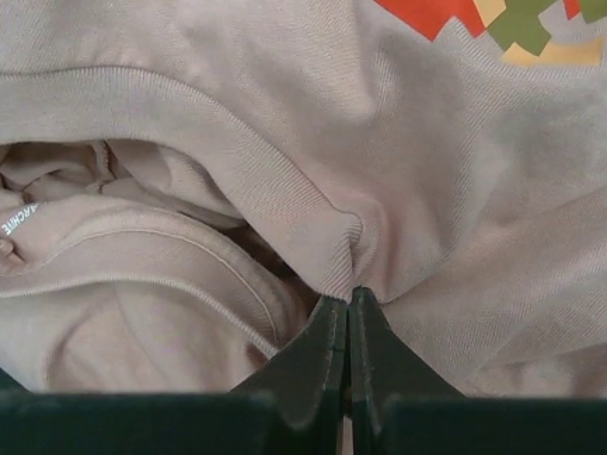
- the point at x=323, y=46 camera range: 5.5 inches
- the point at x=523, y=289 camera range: 5.5 inches
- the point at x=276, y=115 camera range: 5.9 inches
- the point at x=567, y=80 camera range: 5.1 inches
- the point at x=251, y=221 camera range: 6.1 inches
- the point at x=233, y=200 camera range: 6.2 inches
